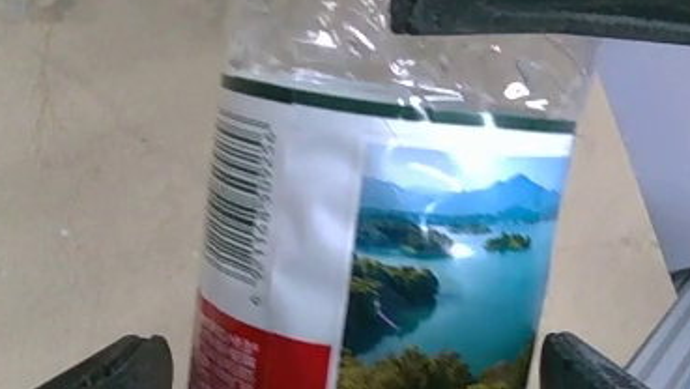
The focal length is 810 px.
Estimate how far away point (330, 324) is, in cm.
11.0
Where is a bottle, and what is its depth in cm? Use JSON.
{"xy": [395, 139], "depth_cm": 10.7}
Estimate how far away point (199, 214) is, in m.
0.375
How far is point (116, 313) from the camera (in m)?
0.335
